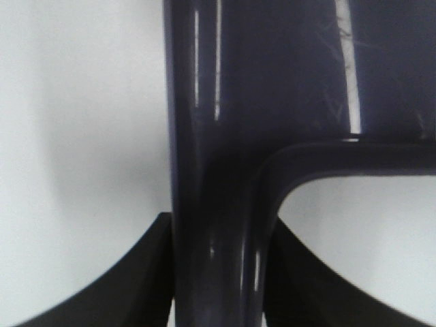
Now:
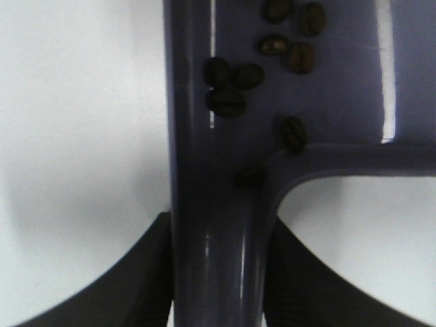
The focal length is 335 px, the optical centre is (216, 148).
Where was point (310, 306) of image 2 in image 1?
on the gripper
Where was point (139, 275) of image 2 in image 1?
on the gripper
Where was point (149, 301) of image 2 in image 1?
on the gripper
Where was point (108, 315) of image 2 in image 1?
on the gripper
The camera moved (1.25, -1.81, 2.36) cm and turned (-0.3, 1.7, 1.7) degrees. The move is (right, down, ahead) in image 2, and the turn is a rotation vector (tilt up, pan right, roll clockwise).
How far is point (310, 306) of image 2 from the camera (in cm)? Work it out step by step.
In image 1: it moves with the camera, so can't triangulate
Depth ≈ 6.7 cm
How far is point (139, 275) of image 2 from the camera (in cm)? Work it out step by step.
In image 1: it moves with the camera, so can't triangulate
Depth ≈ 7.8 cm
